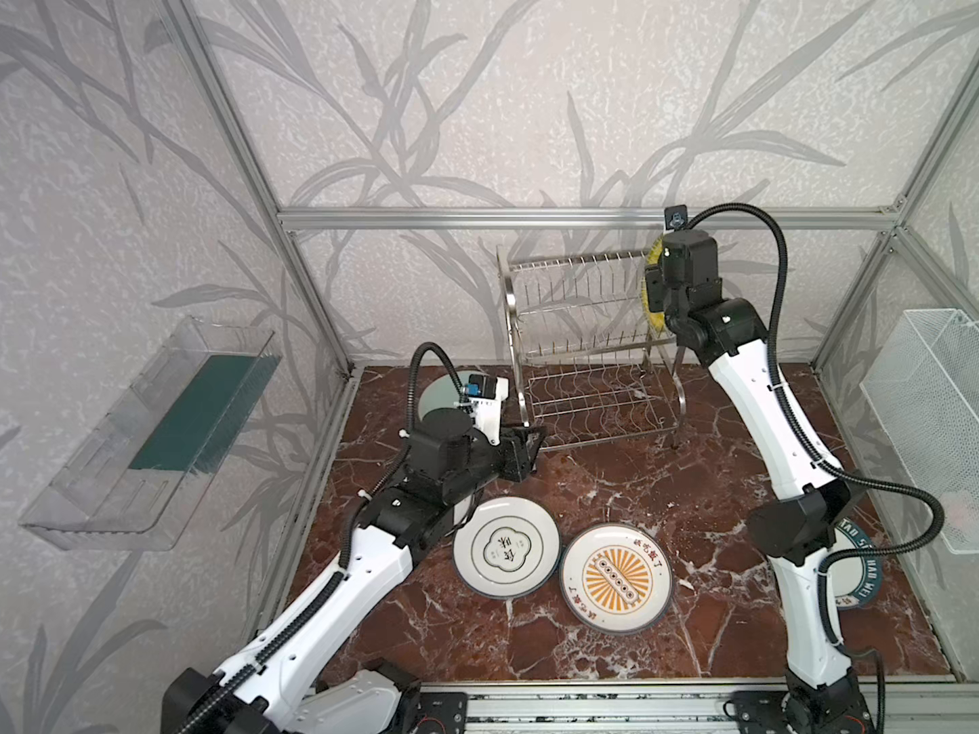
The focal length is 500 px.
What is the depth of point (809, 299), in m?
1.153
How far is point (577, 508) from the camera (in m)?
0.987
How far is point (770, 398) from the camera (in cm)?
56.5
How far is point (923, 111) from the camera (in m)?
0.843
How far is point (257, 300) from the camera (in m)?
0.942
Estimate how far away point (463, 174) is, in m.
0.925
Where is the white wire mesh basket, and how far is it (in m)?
(967, 466), 0.807 m
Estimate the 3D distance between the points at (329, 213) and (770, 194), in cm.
85.1
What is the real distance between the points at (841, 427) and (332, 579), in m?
1.126
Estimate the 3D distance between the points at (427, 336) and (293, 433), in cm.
36.9
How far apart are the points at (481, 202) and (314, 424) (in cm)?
63.4
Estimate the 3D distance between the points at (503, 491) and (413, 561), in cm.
47.3
